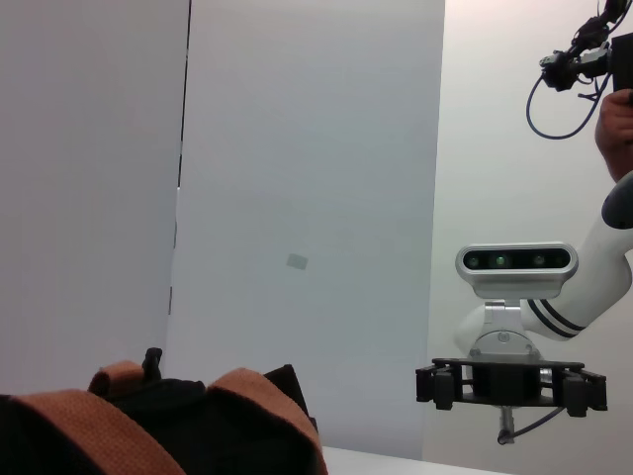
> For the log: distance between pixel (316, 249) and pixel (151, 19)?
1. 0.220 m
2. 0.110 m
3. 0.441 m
3
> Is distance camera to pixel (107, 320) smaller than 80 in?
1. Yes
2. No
1
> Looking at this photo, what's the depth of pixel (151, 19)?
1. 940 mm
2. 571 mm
1
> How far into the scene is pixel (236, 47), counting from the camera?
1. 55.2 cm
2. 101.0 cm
2
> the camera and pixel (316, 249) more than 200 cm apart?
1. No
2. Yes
1
